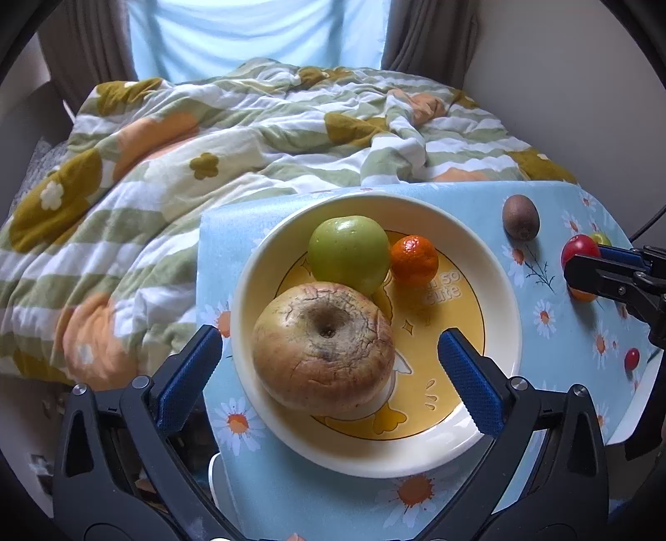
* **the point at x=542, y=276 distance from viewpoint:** 8.4 in
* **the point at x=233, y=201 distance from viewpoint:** 18.1 in
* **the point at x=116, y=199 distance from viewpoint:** 15.6 in
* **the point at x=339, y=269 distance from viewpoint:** 6.0 in
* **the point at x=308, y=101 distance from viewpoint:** 29.4 in
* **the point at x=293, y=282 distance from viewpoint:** 7.3 in
